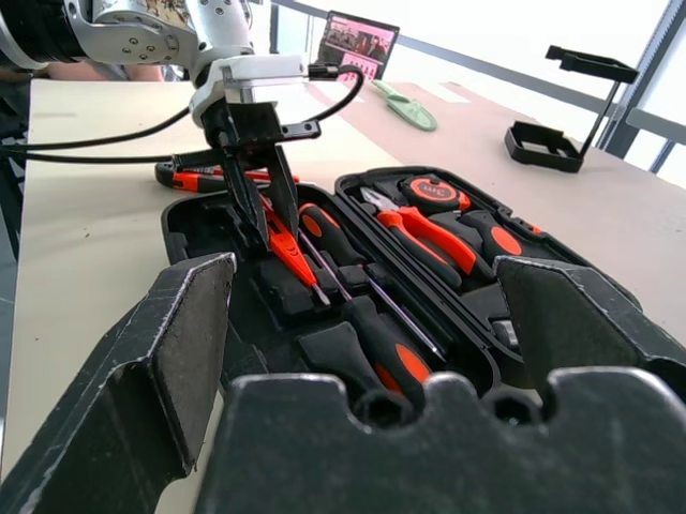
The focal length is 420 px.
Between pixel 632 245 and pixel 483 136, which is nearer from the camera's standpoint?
pixel 632 245

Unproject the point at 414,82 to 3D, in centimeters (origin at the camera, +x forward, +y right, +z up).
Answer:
(93.8, 16.8, 37.7)

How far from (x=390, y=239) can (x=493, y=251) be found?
82mm

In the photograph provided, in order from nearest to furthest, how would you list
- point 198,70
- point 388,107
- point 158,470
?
point 158,470 < point 198,70 < point 388,107

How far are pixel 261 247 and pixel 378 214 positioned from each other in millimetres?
103

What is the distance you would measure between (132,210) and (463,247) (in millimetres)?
278

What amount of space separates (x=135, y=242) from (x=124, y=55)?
137mm

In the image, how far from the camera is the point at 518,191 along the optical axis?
1.718 ft

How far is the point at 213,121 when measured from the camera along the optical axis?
28.7cm

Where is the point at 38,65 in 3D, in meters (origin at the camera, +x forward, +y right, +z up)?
(0.310, -0.220, 0.138)

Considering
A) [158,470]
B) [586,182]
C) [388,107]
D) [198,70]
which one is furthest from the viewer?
[388,107]

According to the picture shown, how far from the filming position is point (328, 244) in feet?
1.044

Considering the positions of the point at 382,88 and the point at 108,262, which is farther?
the point at 382,88

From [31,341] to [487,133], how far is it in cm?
66.7

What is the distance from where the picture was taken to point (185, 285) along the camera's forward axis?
72mm

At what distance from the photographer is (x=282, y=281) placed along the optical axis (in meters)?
0.280

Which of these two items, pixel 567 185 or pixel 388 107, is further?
pixel 388 107

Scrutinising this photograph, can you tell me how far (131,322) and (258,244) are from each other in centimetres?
24.5

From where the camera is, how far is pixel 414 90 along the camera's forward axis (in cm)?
89.0

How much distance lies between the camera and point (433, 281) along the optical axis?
0.938 ft

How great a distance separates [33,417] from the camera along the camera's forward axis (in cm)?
21.0

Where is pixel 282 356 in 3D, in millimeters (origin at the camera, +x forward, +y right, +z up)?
(239, -31, -58)

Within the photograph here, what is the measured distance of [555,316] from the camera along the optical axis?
0.077 m
